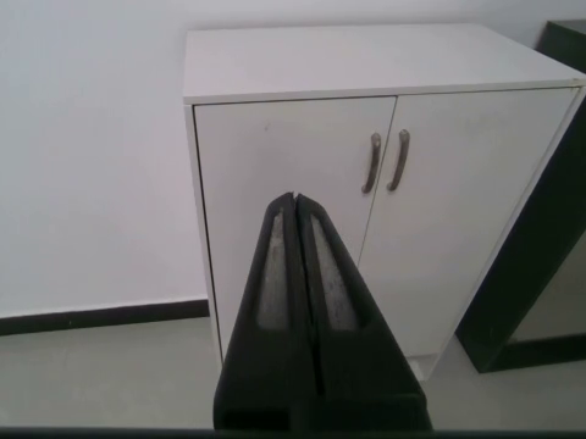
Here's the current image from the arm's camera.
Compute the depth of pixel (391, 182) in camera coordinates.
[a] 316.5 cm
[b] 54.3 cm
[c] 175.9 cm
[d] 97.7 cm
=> [b]
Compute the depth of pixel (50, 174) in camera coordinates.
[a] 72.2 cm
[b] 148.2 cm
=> [a]
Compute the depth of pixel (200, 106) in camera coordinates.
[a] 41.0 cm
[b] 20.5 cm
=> [a]
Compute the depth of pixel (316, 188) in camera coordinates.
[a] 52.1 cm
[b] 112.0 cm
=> [a]
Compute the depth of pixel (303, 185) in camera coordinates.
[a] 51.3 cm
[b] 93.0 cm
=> [a]
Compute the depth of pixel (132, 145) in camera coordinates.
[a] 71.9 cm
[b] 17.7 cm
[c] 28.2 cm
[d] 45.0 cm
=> [a]
